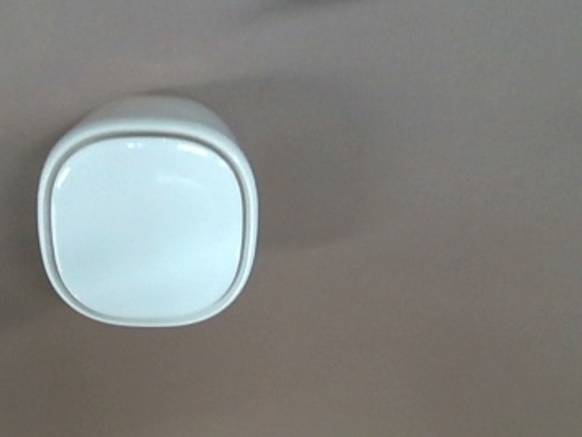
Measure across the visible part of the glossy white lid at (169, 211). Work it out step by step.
Actual span ~ 13.0 cm
Edge pixels: (40, 211), (255, 211)
Apparent span = 255 - 40 = 215 px
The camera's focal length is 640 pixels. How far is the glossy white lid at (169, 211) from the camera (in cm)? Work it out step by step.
Distance = focal length * actual span / apparent span = 640 * 13.0 / 215 = 38.7 cm
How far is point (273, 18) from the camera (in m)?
0.449
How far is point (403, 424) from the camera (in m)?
0.603
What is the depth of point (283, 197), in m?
0.506
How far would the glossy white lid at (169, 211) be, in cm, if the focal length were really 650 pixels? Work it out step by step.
Distance = focal length * actual span / apparent span = 650 * 13.0 / 215 = 39.3 cm
